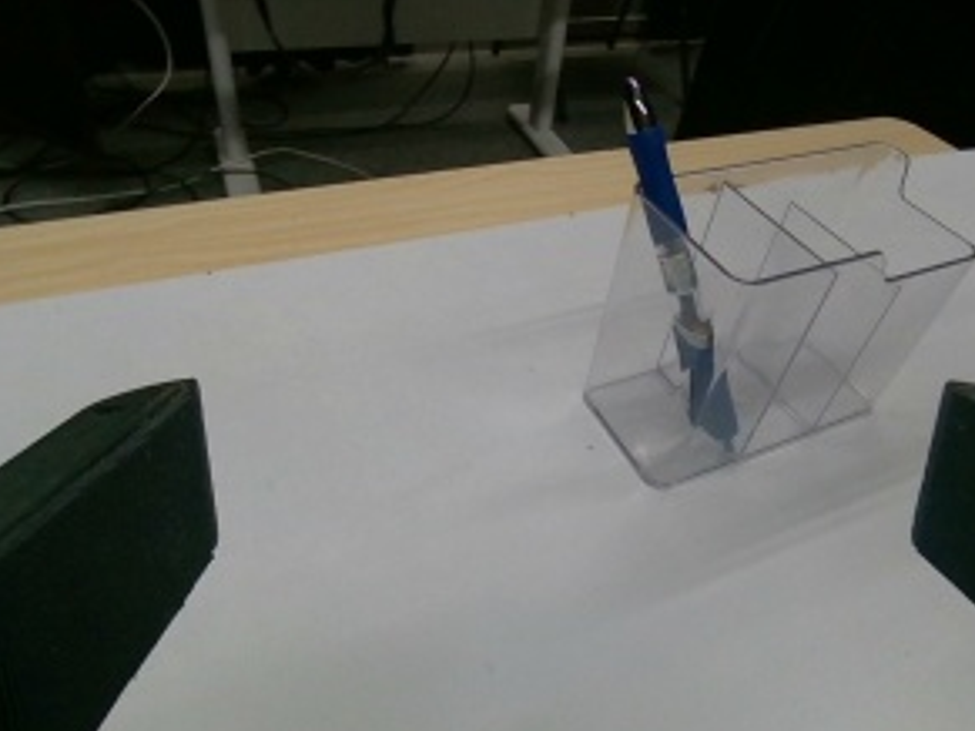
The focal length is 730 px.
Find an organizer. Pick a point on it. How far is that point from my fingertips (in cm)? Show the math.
Where the fingertips would meet: pixel (582, 441), depth ≈ 11.2 cm
Organizer: pixel (829, 266), depth ≈ 22.4 cm
Ahead = object depth - fingertip depth = 22.4 - 11.2 = 11.2 cm
Right of the fingertips ≈ 8.7 cm
Down from the fingertips ≈ -4.7 cm
Distance = sqrt(ahead^2 + right^2 + down^2) = sqrt(11.2^2 + 8.7^2 + (-4.7)^2) = 14.9 cm
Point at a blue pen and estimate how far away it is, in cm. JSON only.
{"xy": [711, 404], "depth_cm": 25.1}
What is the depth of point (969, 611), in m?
0.26
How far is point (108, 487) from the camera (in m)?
0.07
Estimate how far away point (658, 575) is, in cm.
25.6
